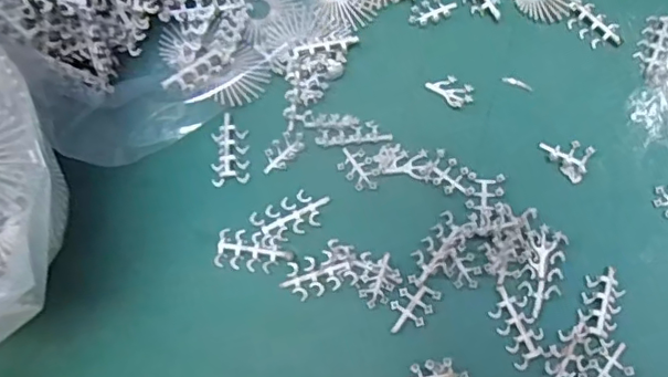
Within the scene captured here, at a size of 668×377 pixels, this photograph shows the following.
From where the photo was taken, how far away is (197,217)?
1.115 ft

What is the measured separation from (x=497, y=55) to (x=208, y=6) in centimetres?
17.0

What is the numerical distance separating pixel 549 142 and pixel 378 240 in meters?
0.109

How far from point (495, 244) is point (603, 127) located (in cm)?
9.4

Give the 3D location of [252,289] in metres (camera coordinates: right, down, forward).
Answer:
(-0.041, 0.052, 0.322)

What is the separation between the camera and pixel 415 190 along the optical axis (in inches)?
12.93

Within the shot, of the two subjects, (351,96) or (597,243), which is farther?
(351,96)

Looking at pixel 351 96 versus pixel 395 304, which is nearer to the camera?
pixel 395 304

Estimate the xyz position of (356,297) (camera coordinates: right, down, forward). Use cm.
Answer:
(1.2, 5.5, 31.1)

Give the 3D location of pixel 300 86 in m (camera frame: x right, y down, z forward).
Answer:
(-0.018, -0.056, 0.346)

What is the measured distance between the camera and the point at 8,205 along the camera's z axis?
25.2cm

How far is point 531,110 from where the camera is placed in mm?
337

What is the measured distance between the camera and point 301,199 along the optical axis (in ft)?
1.080

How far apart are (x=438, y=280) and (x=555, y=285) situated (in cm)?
5.8

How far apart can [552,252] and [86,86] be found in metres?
0.258

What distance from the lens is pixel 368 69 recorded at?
14.03 inches

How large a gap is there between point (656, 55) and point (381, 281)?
20.1 cm

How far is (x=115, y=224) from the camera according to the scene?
0.343 meters

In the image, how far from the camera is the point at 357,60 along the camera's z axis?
35.8 cm

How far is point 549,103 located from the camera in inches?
13.29
